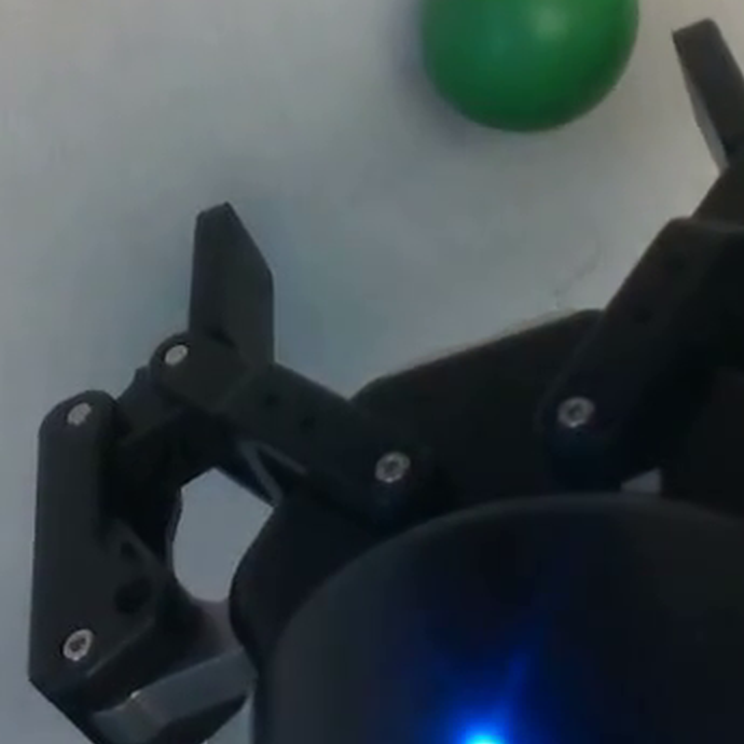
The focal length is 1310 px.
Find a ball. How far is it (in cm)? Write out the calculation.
Pixel: (531, 14)
Edge pixels: (419, 18), (637, 18)
Apparent size = 637 - 419 = 218 px
Physical size ~ 4.4 cm
Distance from the camera = focal length * physical size / apparent size = 1310 * 4.4 / 218 = 26.4 cm
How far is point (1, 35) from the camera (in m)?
0.281
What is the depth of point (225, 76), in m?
0.293
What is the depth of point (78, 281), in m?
0.325
